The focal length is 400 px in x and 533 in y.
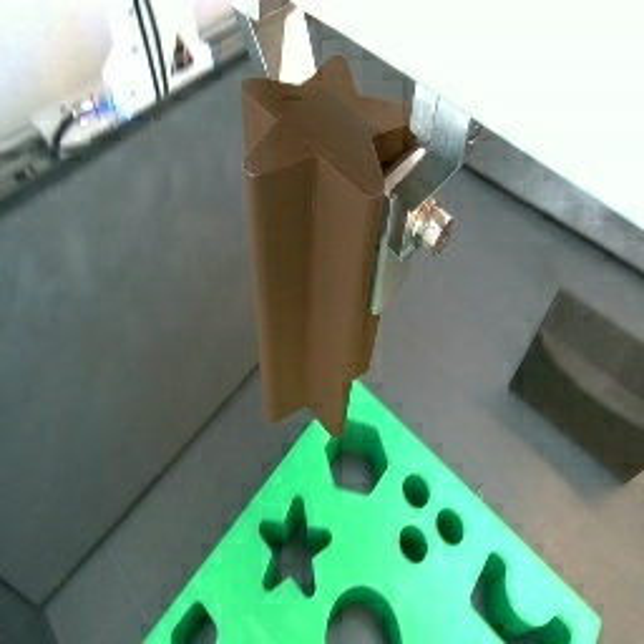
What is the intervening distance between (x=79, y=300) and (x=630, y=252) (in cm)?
61.7

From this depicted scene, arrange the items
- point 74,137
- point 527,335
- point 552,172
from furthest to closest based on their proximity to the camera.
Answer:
point 74,137 → point 552,172 → point 527,335

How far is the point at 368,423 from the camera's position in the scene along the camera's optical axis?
13.57 inches

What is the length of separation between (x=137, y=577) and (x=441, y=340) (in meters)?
0.349

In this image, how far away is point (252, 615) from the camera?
276mm

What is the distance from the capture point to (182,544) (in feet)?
1.135

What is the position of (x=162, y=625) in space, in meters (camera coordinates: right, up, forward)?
(-0.107, -0.158, 0.274)

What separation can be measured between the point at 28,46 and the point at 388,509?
76.5cm

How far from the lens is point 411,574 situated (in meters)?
0.287

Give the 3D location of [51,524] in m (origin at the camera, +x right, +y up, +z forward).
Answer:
(-0.218, -0.124, 0.323)

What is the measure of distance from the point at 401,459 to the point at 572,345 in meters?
0.245

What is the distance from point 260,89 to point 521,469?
0.368 m

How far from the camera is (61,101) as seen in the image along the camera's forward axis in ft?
2.250

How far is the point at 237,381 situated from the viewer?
41.5 cm

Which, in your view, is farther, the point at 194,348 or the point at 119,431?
the point at 194,348

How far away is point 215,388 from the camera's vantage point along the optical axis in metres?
0.402

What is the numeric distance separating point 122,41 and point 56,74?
10.76 inches

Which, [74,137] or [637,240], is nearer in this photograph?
[637,240]

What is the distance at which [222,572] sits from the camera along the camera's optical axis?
290 millimetres

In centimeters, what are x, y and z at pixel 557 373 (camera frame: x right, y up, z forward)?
(22.7, -3.4, 36.5)

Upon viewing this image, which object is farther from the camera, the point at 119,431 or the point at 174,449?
the point at 174,449

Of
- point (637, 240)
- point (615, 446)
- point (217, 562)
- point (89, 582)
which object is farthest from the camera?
point (637, 240)

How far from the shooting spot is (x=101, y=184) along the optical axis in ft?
1.127
